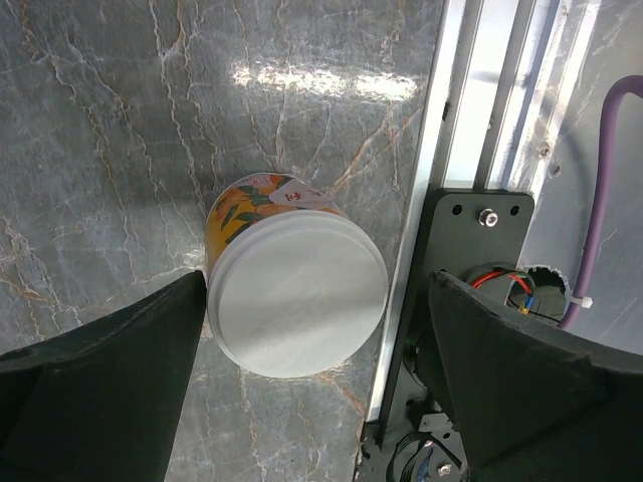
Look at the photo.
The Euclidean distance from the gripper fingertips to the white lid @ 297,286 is 17 millimetres.
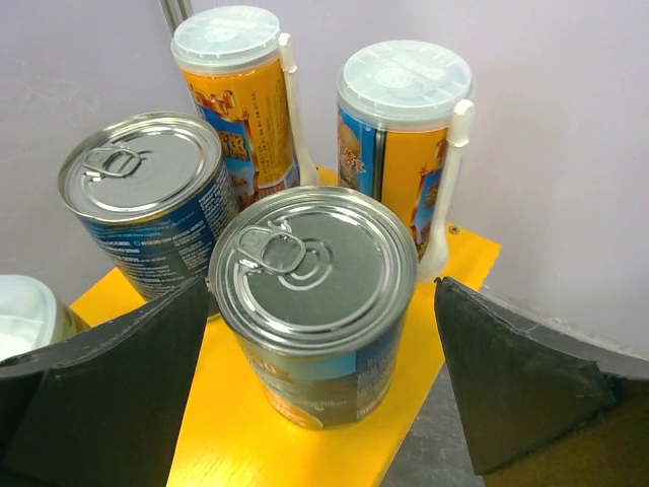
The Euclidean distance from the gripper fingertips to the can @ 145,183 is 116 millimetres.
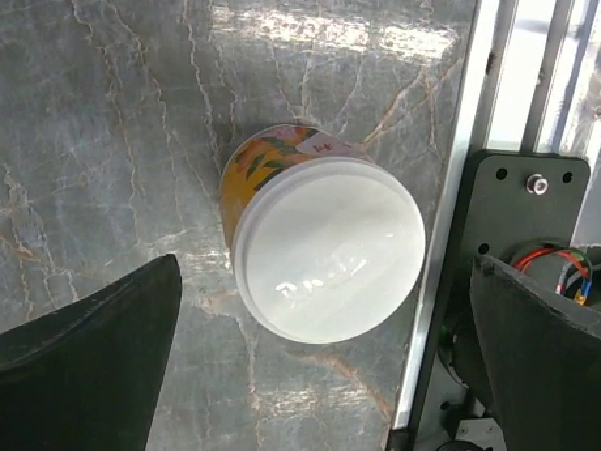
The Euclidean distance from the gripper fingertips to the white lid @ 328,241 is 17 millimetres.
